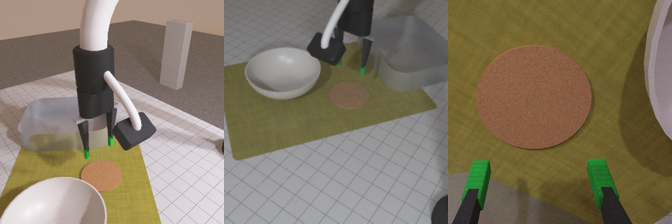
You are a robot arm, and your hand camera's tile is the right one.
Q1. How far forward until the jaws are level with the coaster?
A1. About 68 millimeters.

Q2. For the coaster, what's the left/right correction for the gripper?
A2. 2 millimeters left.

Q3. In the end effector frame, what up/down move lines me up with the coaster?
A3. 6 millimeters up.

